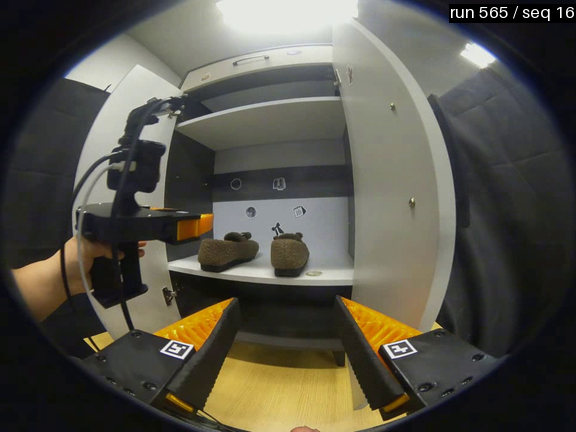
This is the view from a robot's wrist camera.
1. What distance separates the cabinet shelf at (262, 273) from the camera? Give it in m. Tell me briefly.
About 0.423 m from the camera.
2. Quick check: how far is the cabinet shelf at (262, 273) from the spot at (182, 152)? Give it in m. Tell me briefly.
roughly 0.500 m
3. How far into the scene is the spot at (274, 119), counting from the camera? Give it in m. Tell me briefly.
I'd say 0.509 m.
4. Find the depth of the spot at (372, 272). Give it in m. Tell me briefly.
0.254 m, roughly.
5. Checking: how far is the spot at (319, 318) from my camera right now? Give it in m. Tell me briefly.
I'd say 0.486 m.
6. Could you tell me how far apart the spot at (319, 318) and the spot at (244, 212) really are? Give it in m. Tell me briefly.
About 0.499 m, straight-line.
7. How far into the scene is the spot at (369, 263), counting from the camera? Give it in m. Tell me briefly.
About 0.271 m.
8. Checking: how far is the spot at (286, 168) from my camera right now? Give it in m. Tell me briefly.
Its depth is about 0.686 m.
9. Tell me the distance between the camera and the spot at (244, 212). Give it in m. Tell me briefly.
Maybe 0.723 m.
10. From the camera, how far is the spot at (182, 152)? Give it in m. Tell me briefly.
Around 0.534 m.
